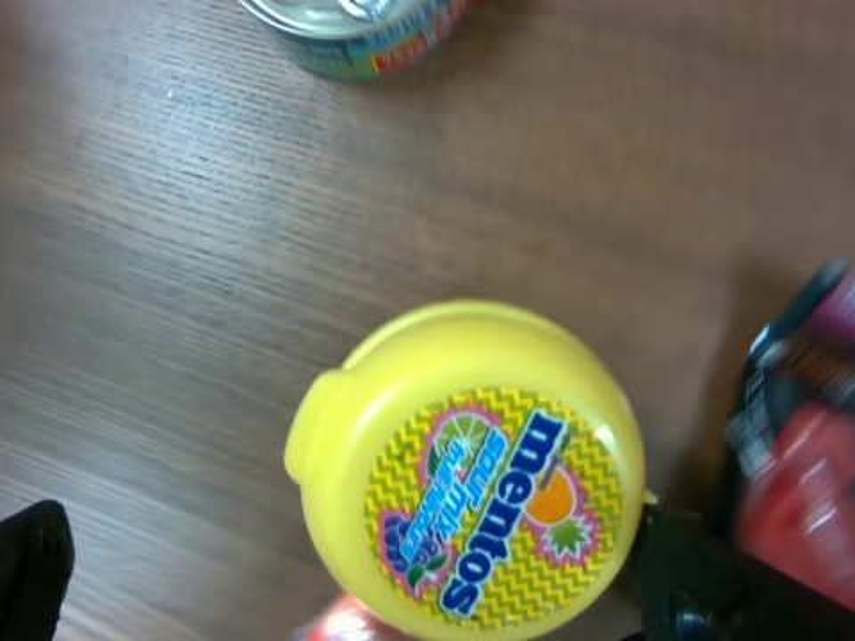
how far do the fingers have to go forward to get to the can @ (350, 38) Close to 9.5 centimeters.
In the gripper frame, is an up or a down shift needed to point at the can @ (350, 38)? It's up in the gripper's frame.
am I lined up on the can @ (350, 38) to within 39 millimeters no
